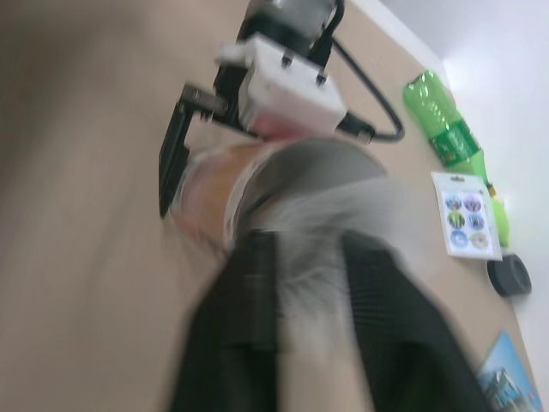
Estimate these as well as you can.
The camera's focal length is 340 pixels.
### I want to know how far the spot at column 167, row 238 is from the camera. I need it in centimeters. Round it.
approximately 23 cm

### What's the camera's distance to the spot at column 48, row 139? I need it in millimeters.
approximately 207 mm

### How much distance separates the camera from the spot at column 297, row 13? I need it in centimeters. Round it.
approximately 19 cm

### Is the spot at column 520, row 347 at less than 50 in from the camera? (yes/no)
yes

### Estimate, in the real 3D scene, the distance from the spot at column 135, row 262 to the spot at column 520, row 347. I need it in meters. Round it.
approximately 0.57 m

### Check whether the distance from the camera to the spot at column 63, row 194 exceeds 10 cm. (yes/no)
yes

